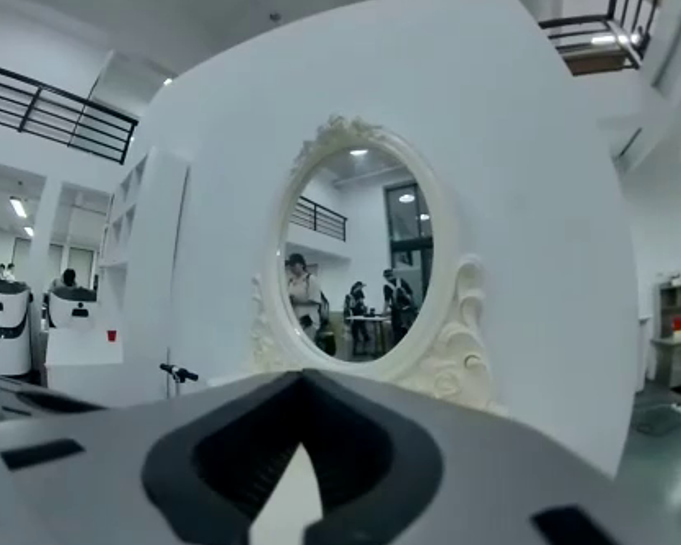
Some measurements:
When the point at [500, 110] and the point at [197, 100] are compared by distance to the camera, the closer is the point at [500, 110].
Along the camera's viewing axis, the point at [279, 208] is 0.727 metres out.
Measured from the camera, the point at [418, 351] is 0.486 metres away.
The camera is separated from the point at [460, 54] by 0.491 metres.
Measured point to point, the point at [292, 203] and the point at [197, 100] are 1.475 metres apart.
The point at [467, 346] is at a depth of 0.441 metres.
